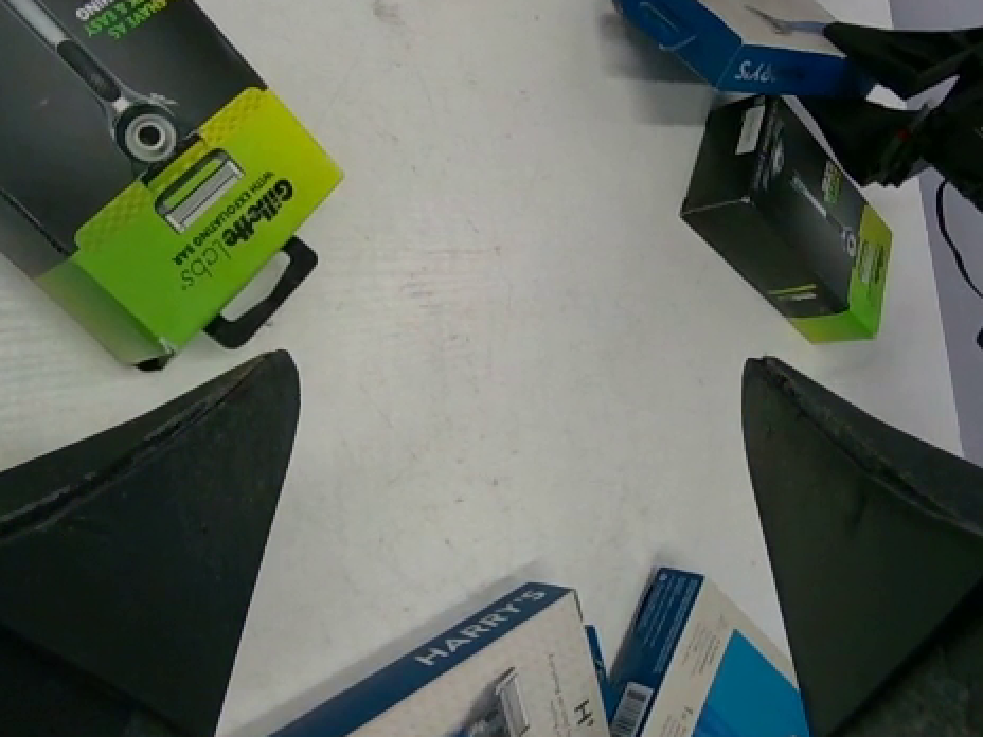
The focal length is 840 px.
Q1. Splitting the image down the middle and listing items per half, on which half's list, right or left, does the black-and-green pack at column 62, row 94 appear?
A1. left

Q2. Pushing the bright blue pack at column 746, row 30 rightward: does that bring it nearer the image centre?
A2. no

Q3. Which side of the black-and-green pack at column 62, row 94 would you tap to send it toward the middle of the picture, right or left?
A3. left

Q4. Sweeping sideways from the photo's centre, which direction gets you to the bright blue pack at column 746, row 30 before you hit the edge, left or right?
A4. right

